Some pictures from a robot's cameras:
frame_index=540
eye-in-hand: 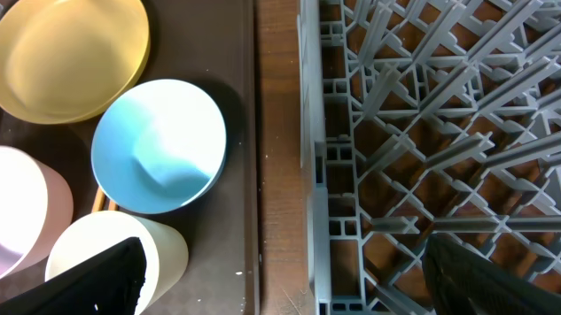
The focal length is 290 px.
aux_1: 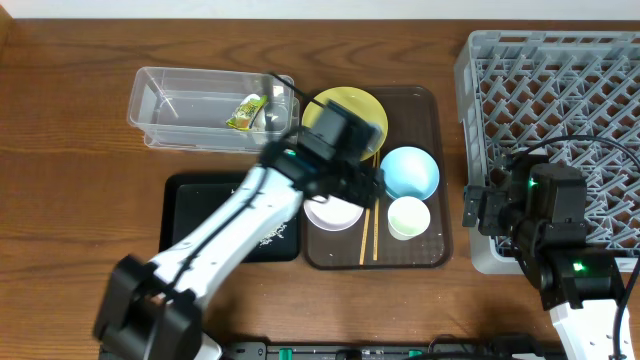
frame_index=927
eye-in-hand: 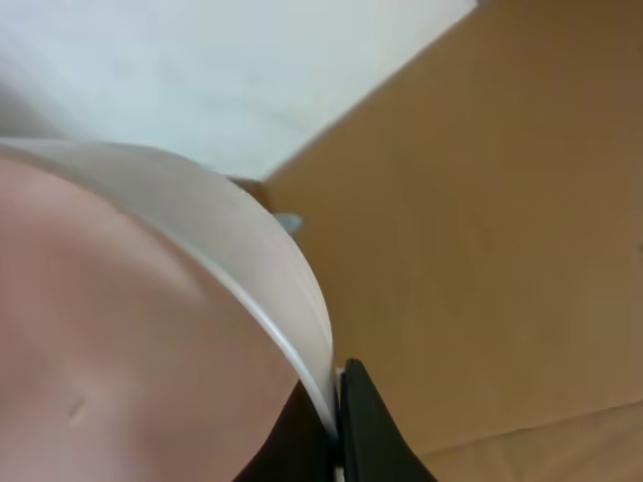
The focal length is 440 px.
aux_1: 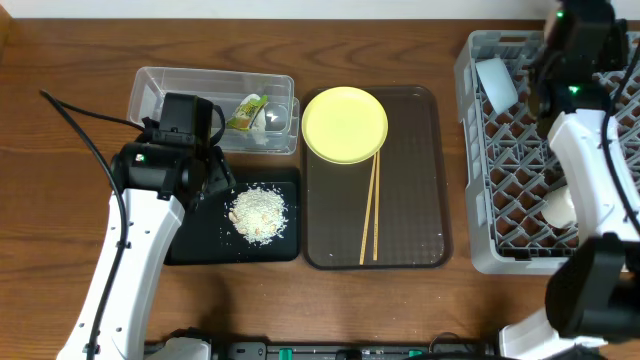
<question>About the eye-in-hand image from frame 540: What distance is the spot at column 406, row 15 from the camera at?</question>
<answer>Approximately 11.6 inches.</answer>
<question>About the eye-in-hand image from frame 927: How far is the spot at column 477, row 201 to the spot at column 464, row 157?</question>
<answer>2.0 inches</answer>
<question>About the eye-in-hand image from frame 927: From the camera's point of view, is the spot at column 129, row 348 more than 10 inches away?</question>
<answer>no</answer>
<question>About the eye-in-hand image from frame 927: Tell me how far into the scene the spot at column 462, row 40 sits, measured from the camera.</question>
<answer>It's roughly 18.2 inches from the lens.</answer>
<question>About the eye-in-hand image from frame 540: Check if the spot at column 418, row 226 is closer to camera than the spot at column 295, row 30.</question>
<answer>yes</answer>
